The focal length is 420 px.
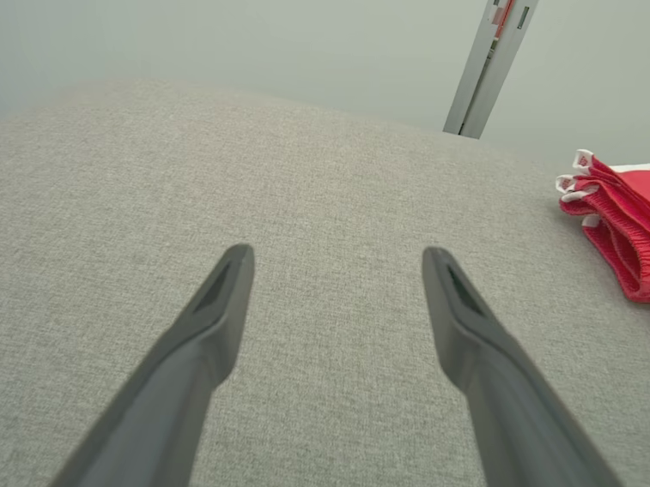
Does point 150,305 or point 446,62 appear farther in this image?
point 446,62

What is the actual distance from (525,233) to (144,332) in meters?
0.278

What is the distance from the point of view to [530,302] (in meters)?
0.266

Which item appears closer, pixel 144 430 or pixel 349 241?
pixel 144 430

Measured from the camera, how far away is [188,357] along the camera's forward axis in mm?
74

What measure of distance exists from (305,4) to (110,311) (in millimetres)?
675

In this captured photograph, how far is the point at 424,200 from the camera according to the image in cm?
33.7

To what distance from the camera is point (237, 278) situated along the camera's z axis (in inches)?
3.60

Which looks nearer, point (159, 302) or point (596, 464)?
point (596, 464)

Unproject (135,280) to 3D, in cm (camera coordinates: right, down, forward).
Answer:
(-10.5, 2.1, 23.1)

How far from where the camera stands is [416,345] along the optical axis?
0.229 meters

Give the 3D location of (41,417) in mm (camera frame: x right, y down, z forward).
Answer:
(-120, 74, 175)

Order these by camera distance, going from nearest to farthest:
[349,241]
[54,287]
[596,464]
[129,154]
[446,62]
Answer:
[596,464]
[54,287]
[349,241]
[129,154]
[446,62]

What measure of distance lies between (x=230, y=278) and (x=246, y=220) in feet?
0.641

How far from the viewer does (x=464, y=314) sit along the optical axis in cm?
8.3

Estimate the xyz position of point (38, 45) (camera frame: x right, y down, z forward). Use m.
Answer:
(-0.569, -0.394, 0.803)

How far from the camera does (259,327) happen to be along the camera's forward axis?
222mm

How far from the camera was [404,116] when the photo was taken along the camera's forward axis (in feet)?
2.636

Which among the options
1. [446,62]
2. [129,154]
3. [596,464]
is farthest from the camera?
[446,62]

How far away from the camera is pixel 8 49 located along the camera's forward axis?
81.5cm

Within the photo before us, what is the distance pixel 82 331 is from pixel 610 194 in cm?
35.1

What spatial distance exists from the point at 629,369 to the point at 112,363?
280mm

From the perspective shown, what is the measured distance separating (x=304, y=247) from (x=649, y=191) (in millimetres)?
271
